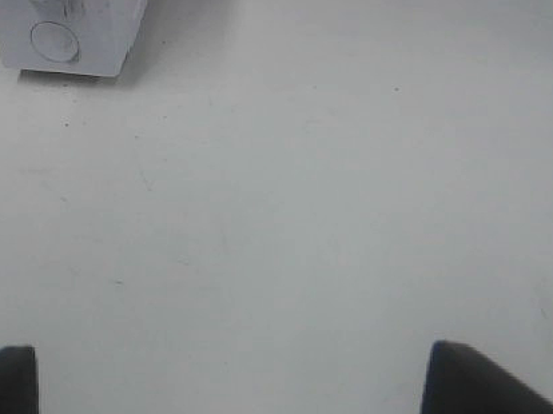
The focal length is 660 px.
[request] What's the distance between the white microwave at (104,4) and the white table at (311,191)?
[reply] 19.8 centimetres.
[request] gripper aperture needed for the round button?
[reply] 3.6 centimetres.
